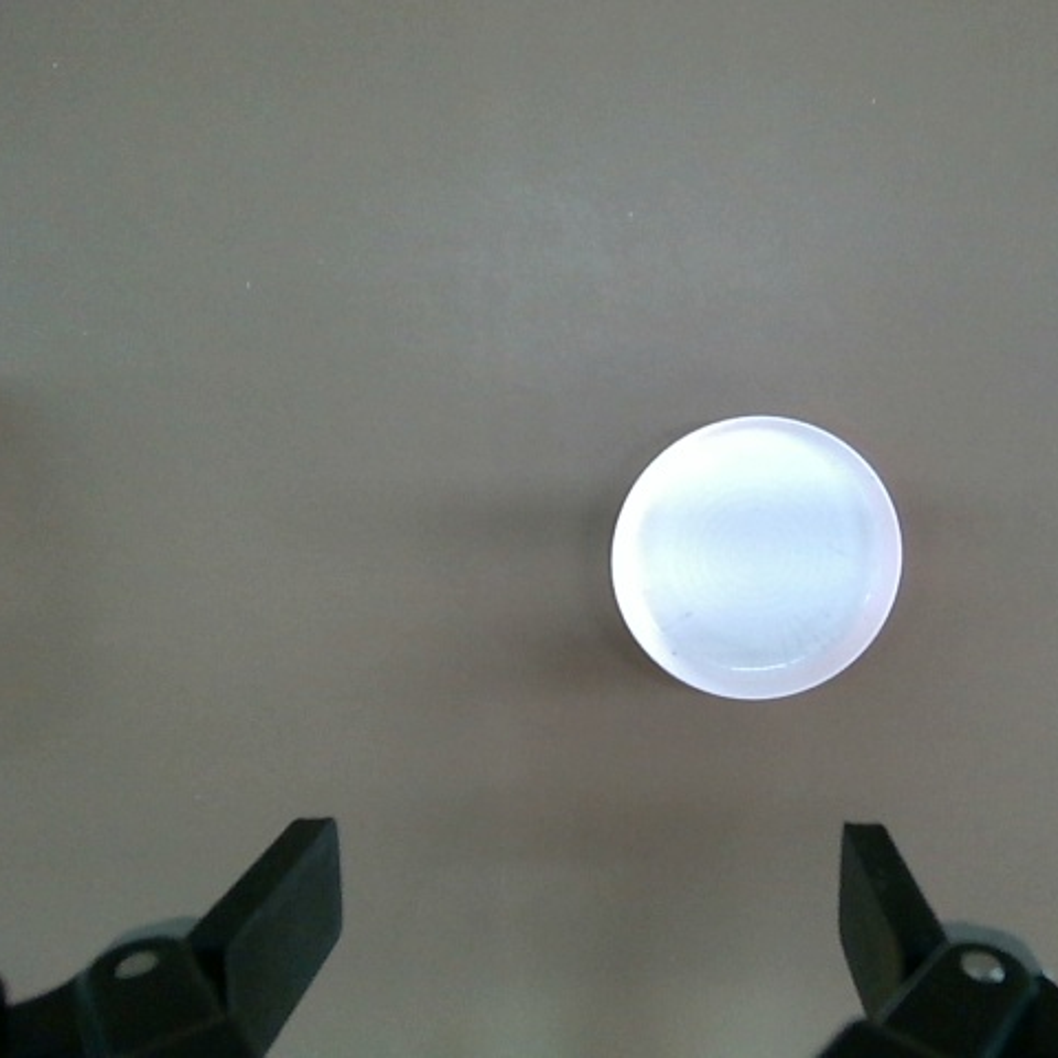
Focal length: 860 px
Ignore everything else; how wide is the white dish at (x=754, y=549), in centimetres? It's about 18.5 cm across.
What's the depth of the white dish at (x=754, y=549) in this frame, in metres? Estimated at 0.560 m.
